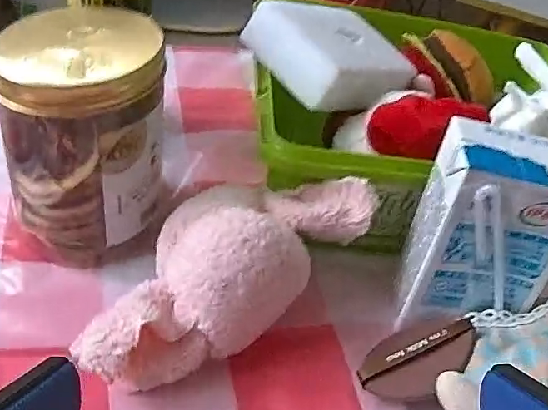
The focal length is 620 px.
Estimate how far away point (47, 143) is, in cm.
25.8
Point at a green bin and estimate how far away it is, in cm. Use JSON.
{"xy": [296, 158], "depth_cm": 29.2}
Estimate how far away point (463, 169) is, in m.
0.241
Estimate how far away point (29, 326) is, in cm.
27.4
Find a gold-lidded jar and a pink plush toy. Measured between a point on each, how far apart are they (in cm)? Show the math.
Gold-lidded jar: pixel (79, 76), depth ≈ 24.4 cm
Pink plush toy: pixel (232, 259), depth ≈ 25.3 cm
Difference in the image plane ≈ 10.0 cm
Depth difference = 25.3 - 24.4 = 0.9 cm
Total distance = sqrt(difference in the image plane^2 + depth difference^2) = sqrt(10.0^2 + 0.9^2) = 10.0 cm
